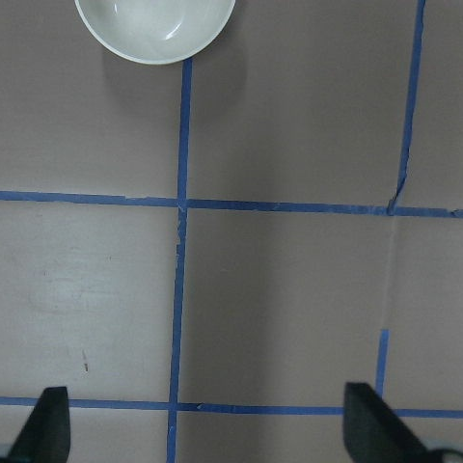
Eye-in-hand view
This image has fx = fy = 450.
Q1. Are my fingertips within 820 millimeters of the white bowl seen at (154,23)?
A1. Yes.

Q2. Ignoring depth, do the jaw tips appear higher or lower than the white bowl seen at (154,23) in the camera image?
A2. Lower.

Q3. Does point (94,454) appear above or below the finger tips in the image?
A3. Below.

